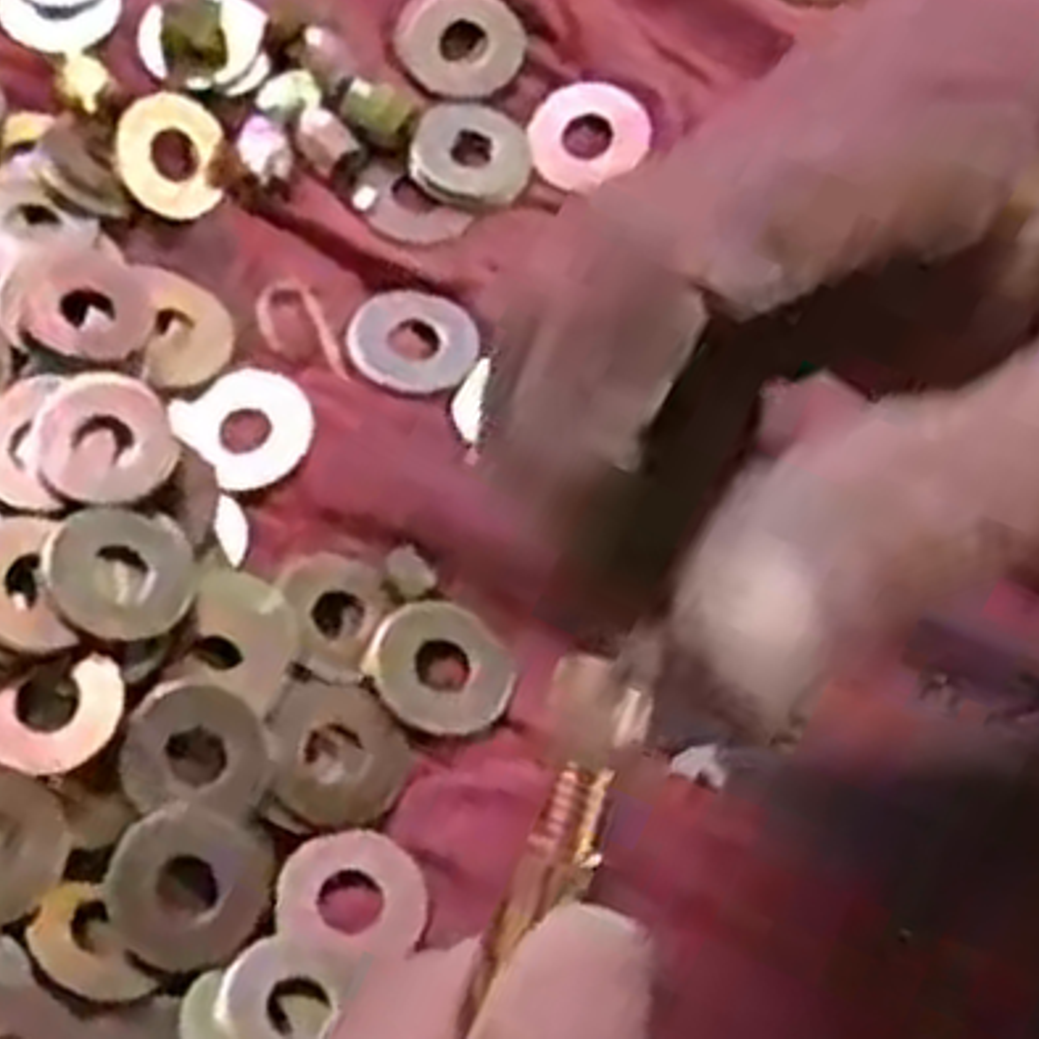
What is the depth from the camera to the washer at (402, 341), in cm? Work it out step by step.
Edges: (344, 342), (480, 342)
Actual size parallel to the image plane: about 2.6 cm
Apparent size = 480 - 344 = 136 px
Focal length: about 1860 px
Depth = focal length * actual size / apparent size = 1860 * 2.6 / 136 = 35.6 cm
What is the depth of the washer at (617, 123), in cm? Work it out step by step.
Edges: (526, 134), (652, 134)
Actual size parallel to the image plane: about 2.6 cm
Apparent size = 652 - 526 = 126 px
Depth = focal length * actual size / apparent size = 1860 * 2.6 / 126 = 38.4 cm
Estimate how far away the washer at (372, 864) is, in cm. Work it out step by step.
Edges: (275, 895), (427, 895)
Actual size parallel to the image plane: about 2.5 cm
Apparent size = 427 - 275 = 152 px
Depth = focal length * actual size / apparent size = 1860 * 2.5 / 152 = 30.6 cm
